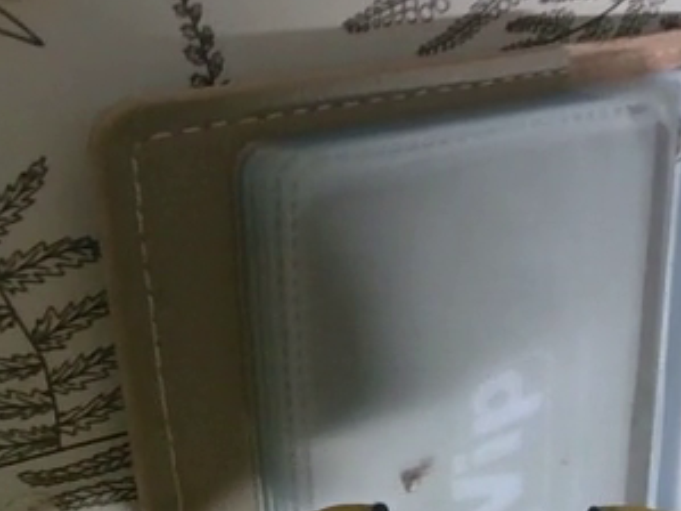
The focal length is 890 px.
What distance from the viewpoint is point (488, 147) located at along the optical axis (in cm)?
10.1

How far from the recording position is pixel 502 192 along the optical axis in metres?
0.104

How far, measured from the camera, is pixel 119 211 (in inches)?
3.74

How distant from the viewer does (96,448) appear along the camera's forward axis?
10.3cm

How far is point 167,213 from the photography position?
9.6 cm

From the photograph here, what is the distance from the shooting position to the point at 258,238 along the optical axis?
9.6 centimetres

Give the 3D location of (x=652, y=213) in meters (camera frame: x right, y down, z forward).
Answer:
(0.043, -0.006, 0.117)

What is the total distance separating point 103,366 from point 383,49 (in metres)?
0.047

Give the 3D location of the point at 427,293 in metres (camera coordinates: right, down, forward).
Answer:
(0.010, 0.004, 0.102)

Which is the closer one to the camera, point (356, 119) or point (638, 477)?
point (356, 119)

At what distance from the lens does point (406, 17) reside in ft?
0.338

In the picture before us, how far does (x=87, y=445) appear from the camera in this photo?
0.102 meters

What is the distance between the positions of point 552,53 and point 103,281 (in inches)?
2.42

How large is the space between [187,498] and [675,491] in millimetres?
82

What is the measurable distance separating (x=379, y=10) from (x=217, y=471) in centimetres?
5.6

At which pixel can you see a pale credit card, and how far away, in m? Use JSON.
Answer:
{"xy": [465, 334], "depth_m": 0.106}

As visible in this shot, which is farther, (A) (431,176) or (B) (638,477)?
(B) (638,477)
